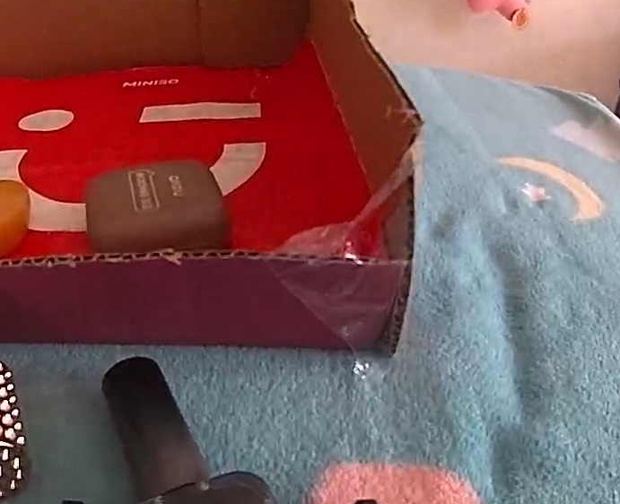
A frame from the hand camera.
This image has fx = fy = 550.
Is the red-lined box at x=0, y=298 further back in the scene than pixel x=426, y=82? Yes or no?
No.

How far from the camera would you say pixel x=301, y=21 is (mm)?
About 339 millimetres.

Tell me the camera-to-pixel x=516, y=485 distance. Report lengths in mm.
About 127 millimetres.

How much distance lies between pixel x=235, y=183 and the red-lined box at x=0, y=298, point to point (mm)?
About 120 millimetres.

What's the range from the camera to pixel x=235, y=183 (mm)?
About 229 millimetres.

